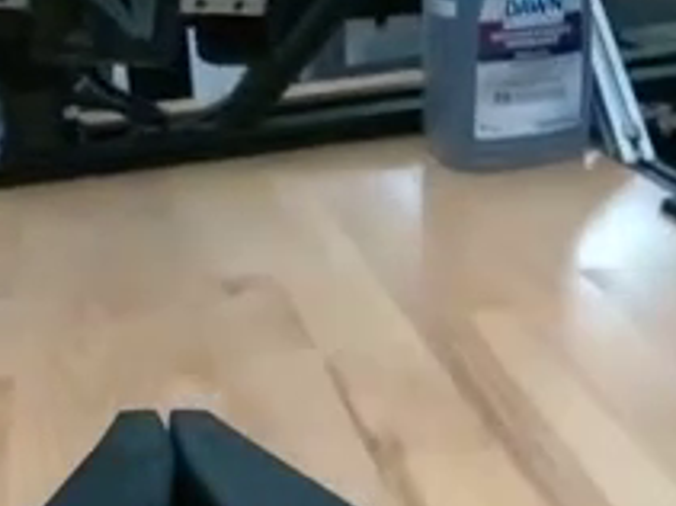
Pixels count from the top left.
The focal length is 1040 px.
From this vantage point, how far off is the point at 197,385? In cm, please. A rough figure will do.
Somewhere near 47 centimeters.
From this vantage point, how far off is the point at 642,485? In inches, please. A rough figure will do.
About 16 inches from the camera.
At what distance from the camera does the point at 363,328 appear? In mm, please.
Roughly 522 millimeters from the viewpoint.
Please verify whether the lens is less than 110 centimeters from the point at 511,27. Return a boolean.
true
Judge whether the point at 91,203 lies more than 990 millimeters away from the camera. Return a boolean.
false
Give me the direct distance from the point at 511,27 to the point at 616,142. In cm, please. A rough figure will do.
Estimated: 11 centimeters.
